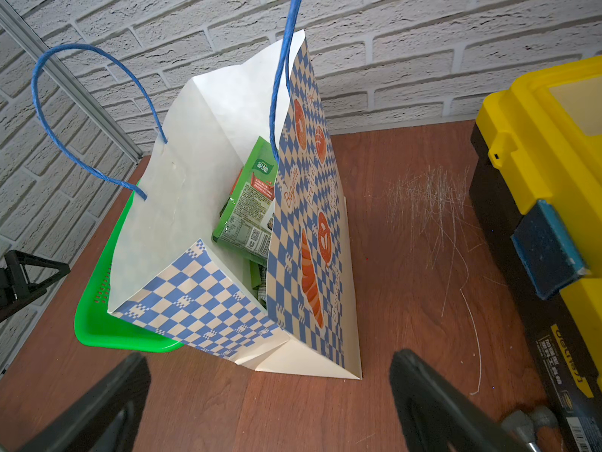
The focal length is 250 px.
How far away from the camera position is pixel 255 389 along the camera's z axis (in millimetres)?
360

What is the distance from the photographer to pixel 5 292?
307mm

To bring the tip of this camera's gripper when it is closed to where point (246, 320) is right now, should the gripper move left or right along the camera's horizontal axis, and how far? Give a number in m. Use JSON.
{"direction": "left", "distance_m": 0.042}

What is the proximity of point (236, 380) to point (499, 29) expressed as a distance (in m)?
0.64

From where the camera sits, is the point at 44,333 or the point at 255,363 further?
the point at 44,333

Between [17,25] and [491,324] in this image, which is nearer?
[491,324]

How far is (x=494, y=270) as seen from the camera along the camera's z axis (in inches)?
14.42

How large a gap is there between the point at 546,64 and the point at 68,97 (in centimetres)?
107.7

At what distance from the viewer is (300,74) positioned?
0.25 metres

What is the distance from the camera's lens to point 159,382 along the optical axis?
399 mm

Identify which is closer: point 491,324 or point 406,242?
point 491,324

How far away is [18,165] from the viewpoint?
550mm

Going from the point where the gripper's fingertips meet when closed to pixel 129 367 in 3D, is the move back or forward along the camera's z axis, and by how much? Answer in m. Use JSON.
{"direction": "back", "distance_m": 0.018}

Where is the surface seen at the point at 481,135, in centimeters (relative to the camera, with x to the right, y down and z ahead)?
(21.2, -10.1, 32.7)

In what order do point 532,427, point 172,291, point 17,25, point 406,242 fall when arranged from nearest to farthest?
point 172,291 → point 532,427 → point 406,242 → point 17,25

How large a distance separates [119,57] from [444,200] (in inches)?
30.24

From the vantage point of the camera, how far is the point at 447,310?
35.5cm

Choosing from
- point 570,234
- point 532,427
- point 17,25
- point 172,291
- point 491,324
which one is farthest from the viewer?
point 17,25

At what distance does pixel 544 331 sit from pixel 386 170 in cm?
30.3

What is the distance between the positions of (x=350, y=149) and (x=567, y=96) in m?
0.32

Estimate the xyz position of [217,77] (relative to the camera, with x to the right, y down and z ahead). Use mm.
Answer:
(-104, -170, 301)

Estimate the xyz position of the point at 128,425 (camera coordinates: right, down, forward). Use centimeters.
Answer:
(-5.6, 6.0, 7.7)

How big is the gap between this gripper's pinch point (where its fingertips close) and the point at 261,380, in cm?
31.5

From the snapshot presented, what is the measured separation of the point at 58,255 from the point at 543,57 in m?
1.13

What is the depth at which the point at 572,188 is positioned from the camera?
220 mm

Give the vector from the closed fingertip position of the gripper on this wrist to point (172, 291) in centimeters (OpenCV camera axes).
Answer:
(-7.9, -0.7, 7.2)

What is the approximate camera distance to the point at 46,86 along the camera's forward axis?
59.6cm
